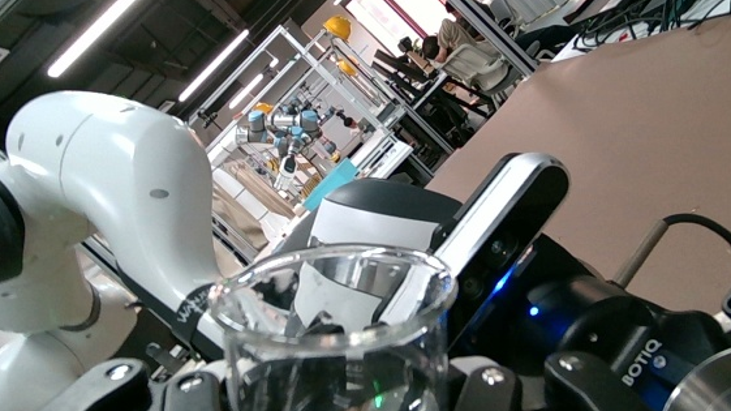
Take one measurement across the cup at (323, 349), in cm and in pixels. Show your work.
Actual size ≈ 4.6 cm
Edge pixels: (224, 349), (446, 349)
Apparent size = 446 - 224 = 222 px
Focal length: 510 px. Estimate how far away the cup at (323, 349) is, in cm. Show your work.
Distance from the camera = focal length * actual size / apparent size = 510 * 4.6 / 222 = 10.6 cm
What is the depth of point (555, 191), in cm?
17.7
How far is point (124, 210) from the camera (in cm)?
39.4
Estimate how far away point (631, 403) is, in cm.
8.9
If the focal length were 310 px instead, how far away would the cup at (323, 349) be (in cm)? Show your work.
Distance from the camera = focal length * actual size / apparent size = 310 * 4.6 / 222 = 6.4 cm
